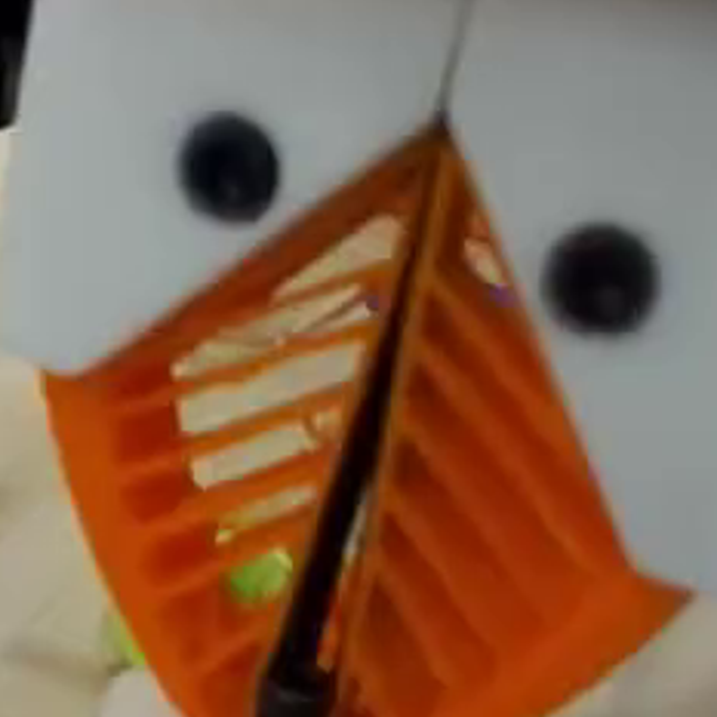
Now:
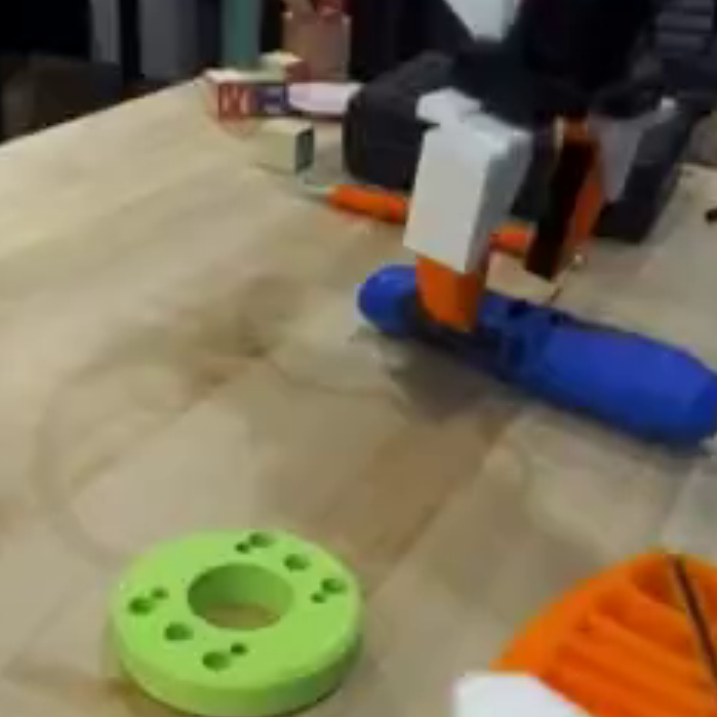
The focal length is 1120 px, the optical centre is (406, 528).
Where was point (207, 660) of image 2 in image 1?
hidden
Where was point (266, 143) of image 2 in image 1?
hidden
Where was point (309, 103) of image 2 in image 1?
hidden
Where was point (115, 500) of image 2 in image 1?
hidden
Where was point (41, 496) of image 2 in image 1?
[41, 481]
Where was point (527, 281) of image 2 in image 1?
hidden
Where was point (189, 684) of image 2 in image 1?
hidden
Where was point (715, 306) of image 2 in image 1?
out of view
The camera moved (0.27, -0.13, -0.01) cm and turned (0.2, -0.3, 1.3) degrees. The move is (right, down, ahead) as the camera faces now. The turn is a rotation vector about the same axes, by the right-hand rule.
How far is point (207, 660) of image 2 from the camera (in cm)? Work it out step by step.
Match in image 1: hidden, so can't triangulate
Depth ≈ 37.7 cm
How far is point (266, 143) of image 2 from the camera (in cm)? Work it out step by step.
Match in image 1: hidden, so can't triangulate
Depth ≈ 83.7 cm
